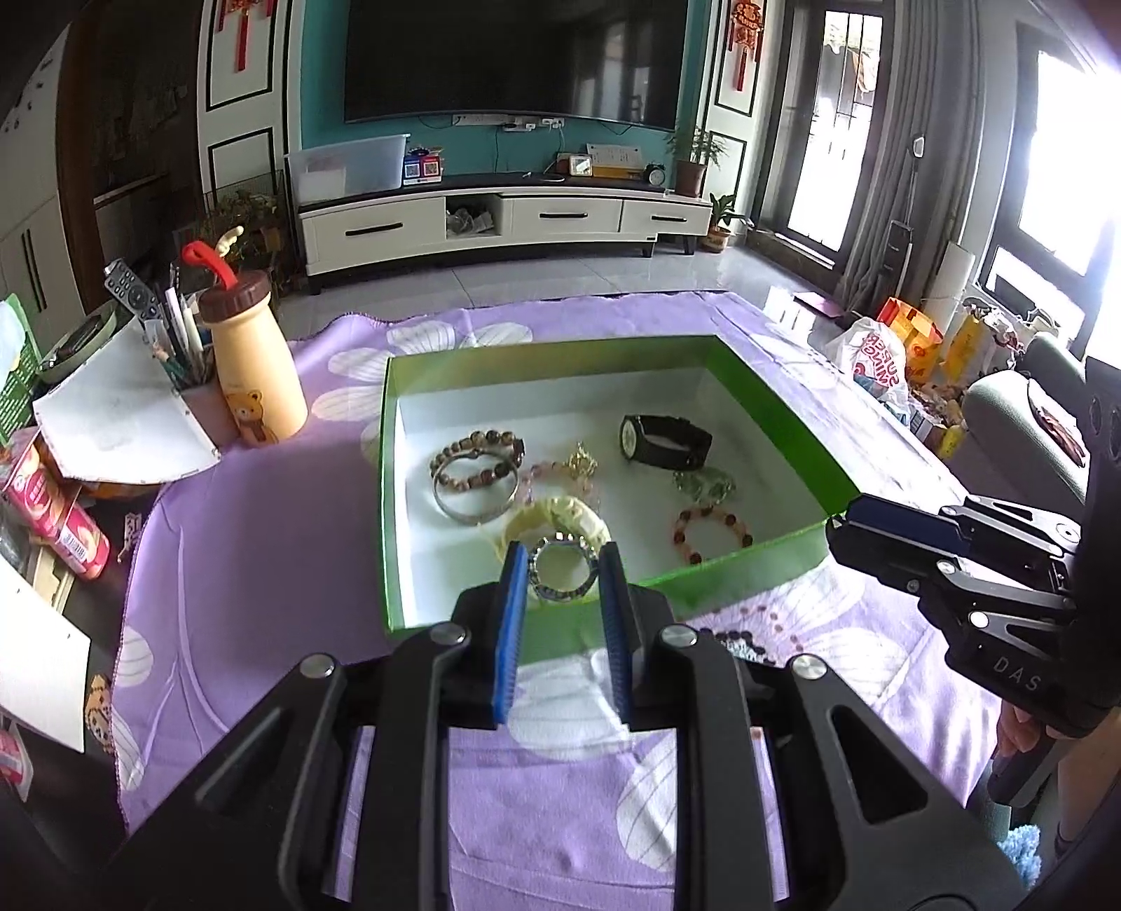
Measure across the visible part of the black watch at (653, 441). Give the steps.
Actual size ≈ 7.3 cm
Edge pixels: (619, 437), (709, 448)
Size in the image = √((709 - 619)² + (448 - 437)²) = 91 px
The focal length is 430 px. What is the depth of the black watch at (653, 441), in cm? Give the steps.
Distance from the camera = focal length × actual size / size in the image = 430 × 7.3 / 91 = 34.5 cm
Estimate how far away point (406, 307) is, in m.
1.466
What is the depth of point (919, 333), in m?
1.049
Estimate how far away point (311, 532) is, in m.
0.255
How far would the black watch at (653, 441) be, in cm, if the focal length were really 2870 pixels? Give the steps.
Distance from the camera = focal length × actual size / size in the image = 2870 × 7.3 / 91 = 230.2 cm
